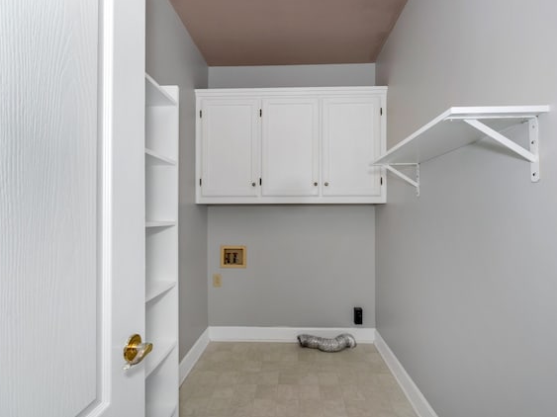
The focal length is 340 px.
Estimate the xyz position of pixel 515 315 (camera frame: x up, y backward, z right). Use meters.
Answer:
(-0.35, -1.09, 0.78)

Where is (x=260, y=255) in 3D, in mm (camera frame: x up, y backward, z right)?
(-432, -3122, -162)

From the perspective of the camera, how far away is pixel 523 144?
1.04m

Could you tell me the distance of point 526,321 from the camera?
1039 mm

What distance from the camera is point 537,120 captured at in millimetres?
968

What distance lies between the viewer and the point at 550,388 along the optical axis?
0.93 m

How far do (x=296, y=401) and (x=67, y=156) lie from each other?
6.65 feet

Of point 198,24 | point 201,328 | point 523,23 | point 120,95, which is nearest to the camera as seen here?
point 120,95

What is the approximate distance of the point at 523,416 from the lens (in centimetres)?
105

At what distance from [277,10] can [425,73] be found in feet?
3.54

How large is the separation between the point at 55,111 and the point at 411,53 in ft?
7.03

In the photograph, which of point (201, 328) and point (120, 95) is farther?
point (201, 328)

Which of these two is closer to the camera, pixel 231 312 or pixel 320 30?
pixel 320 30

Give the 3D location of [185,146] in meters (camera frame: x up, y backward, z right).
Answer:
(0.47, -2.57, -0.70)

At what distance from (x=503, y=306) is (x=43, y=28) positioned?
146 cm

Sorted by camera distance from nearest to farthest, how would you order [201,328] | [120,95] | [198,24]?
[120,95], [198,24], [201,328]

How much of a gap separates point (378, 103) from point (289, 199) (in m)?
1.06

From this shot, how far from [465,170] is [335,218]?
169 cm

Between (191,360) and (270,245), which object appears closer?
(191,360)

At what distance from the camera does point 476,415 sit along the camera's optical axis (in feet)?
4.43

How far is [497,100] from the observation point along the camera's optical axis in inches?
46.5

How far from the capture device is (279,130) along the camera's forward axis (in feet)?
9.16

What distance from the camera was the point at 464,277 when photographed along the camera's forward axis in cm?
145
